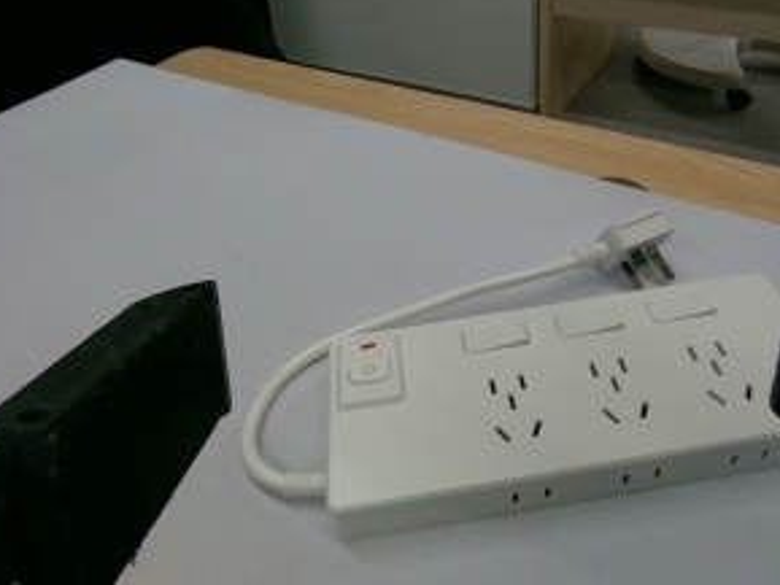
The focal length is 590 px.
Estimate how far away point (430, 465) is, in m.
0.224
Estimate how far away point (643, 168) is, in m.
0.438
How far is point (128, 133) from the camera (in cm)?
50.4
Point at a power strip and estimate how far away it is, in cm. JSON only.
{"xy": [551, 405], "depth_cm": 23.8}
